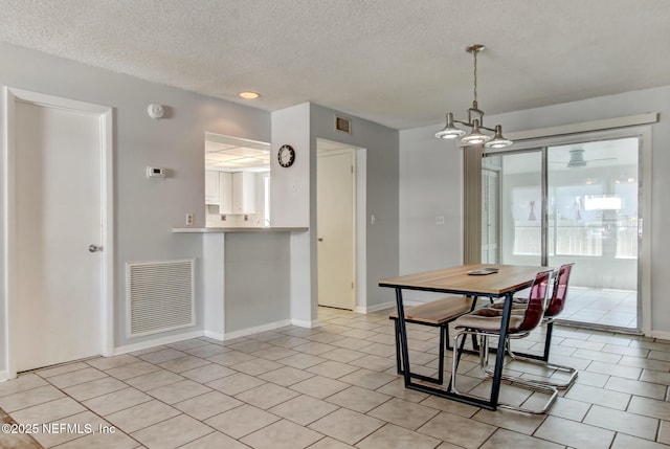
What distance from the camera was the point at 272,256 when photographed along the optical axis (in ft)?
15.1

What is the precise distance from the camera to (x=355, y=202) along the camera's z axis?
18.2 ft

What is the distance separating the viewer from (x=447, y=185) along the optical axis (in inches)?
222

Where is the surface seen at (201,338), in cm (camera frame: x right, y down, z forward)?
(-130, 112, 420)

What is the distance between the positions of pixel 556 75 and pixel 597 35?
84cm

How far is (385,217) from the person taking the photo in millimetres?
5840

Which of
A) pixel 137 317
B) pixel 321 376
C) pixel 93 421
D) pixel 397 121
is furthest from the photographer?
pixel 397 121

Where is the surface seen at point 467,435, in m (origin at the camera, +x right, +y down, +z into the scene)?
(0.69, 1.10, 2.24)

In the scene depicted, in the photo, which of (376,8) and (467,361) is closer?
(376,8)

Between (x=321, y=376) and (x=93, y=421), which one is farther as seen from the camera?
(x=321, y=376)

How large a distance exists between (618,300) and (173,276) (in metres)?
4.54

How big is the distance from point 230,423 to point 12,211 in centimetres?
223

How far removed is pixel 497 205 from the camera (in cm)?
531

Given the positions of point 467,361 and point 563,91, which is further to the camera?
point 563,91

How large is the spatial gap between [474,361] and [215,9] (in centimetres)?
316

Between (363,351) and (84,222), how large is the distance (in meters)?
2.59

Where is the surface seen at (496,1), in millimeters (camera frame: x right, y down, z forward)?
(957, -1320, 2545)

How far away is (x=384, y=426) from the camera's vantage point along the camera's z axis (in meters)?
2.35

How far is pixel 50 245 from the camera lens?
3.36 metres

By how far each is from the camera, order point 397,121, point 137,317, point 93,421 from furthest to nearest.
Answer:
point 397,121 → point 137,317 → point 93,421

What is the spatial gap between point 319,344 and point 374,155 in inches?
106

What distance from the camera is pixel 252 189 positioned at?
8.44 m

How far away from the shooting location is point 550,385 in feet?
9.44
